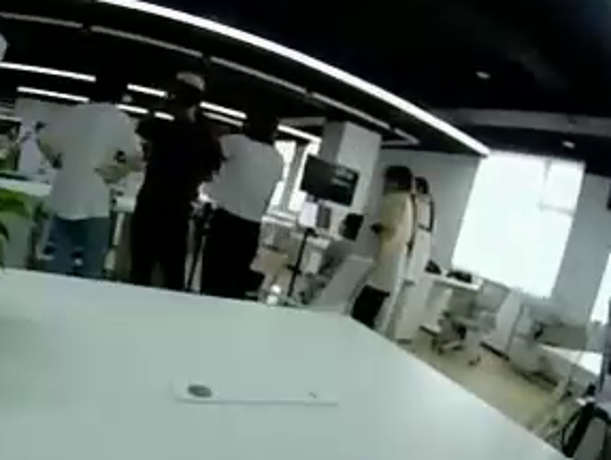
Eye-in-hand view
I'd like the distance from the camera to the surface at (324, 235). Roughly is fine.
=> 414 cm
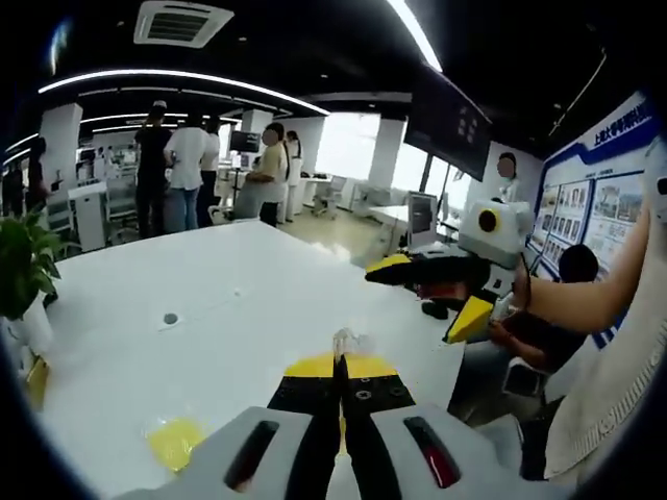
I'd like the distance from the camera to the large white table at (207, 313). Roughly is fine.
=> 48 cm
